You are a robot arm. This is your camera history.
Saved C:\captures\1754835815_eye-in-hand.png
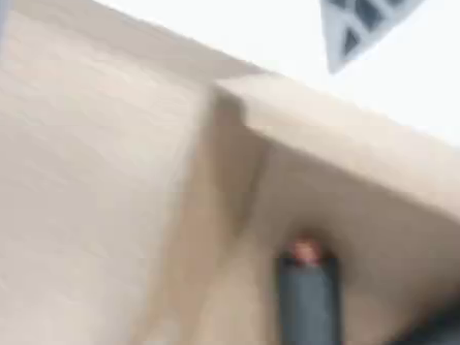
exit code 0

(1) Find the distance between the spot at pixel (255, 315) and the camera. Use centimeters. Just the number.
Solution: 22.7
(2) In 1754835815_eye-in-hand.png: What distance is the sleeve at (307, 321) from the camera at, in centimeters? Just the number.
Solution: 20.9
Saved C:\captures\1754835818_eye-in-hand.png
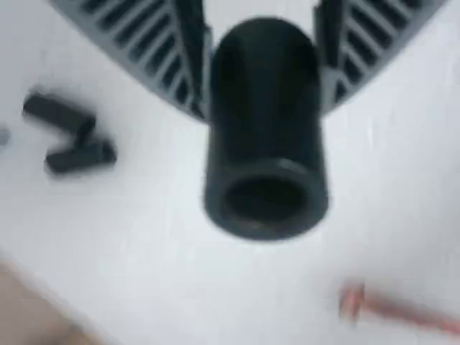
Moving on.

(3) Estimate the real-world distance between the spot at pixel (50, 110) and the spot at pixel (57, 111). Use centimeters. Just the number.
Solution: 0.8
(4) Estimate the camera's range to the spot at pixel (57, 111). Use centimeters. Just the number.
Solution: 33.5
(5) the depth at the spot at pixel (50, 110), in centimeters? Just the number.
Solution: 33.5
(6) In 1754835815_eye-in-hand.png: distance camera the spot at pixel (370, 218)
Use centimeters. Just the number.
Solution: 23.3
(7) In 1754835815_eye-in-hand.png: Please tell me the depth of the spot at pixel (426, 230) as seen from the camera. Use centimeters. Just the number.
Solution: 23.1
